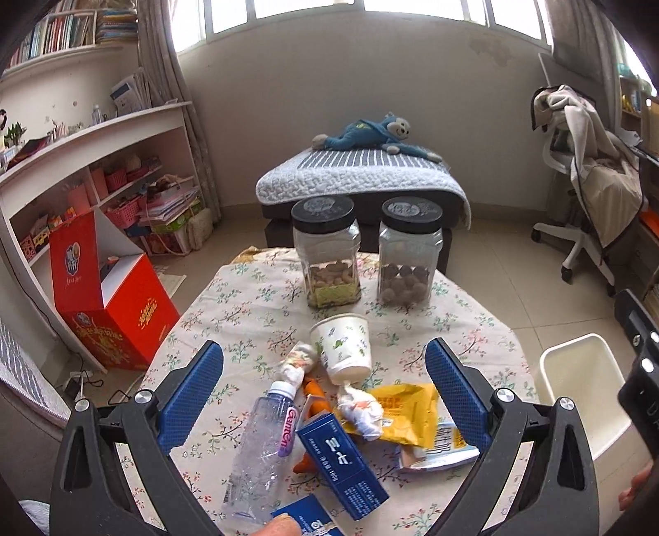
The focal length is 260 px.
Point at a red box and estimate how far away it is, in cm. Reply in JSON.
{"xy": [122, 317], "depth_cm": 51.1}
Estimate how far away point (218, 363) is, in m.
0.102
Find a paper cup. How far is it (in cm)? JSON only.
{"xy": [340, 337], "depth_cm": 31.2}
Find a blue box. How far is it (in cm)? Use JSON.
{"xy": [353, 483], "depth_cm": 16.4}
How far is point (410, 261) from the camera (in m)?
0.354
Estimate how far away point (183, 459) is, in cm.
22.4
